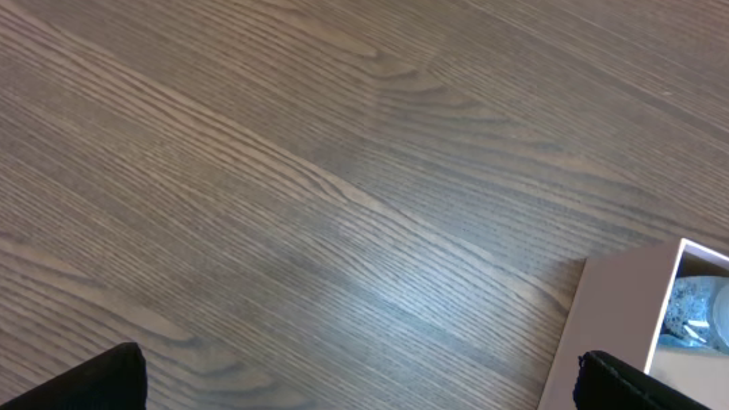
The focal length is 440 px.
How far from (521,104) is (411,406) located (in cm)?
27.3

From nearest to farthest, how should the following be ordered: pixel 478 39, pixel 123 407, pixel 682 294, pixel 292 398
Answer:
pixel 123 407 < pixel 682 294 < pixel 292 398 < pixel 478 39

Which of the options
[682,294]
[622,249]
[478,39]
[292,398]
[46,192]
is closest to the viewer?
[682,294]

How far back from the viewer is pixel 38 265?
32.9 centimetres

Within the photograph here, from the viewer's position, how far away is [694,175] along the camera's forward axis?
395 mm

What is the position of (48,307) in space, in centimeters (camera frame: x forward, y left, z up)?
(32.3, 23.5, -7.6)

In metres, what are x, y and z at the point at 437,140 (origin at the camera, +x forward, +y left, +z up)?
(0.381, -0.063, 0.056)

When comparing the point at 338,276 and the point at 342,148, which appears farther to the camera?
the point at 342,148

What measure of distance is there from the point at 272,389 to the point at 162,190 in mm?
177

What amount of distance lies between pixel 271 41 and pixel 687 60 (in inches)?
15.74

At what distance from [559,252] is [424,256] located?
11.6 centimetres

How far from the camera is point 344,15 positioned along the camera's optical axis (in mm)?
404

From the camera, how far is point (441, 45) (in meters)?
0.405

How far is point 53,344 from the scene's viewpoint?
317mm

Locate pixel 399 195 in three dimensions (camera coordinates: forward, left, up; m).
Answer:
(0.366, -0.029, 0.008)

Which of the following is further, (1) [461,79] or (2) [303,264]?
(1) [461,79]

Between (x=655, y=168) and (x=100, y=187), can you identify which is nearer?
(x=100, y=187)

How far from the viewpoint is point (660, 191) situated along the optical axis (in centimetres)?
38.8

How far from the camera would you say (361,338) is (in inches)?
13.24

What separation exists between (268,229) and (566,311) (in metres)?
0.250

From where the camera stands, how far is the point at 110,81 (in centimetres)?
36.9

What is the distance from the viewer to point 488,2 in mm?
421

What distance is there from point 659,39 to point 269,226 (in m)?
0.414
